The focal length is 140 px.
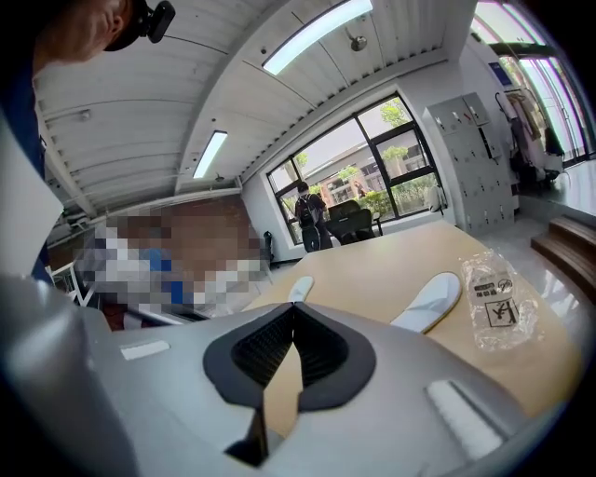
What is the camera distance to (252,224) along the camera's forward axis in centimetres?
423.4

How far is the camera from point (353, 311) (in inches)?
14.08

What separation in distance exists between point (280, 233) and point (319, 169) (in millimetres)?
1868

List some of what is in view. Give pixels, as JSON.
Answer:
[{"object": "crumpled clear plastic bag", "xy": [498, 301]}]

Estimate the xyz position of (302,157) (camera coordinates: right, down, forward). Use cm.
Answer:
(13.1, -176.5, 300.8)

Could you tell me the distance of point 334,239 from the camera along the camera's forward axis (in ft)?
9.563

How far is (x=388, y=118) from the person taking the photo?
1796mm

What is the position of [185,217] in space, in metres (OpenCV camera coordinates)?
(-2.616, -0.398, 2.810)

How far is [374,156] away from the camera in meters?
2.146

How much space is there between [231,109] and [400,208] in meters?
3.179

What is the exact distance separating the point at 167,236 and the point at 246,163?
252.4cm

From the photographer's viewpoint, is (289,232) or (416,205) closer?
(416,205)

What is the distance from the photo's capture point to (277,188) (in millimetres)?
3663

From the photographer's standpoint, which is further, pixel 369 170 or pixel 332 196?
pixel 332 196

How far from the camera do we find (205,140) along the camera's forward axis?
1784 mm

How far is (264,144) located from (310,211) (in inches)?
78.89

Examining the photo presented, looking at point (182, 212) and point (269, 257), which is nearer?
point (182, 212)

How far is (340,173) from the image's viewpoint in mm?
2704
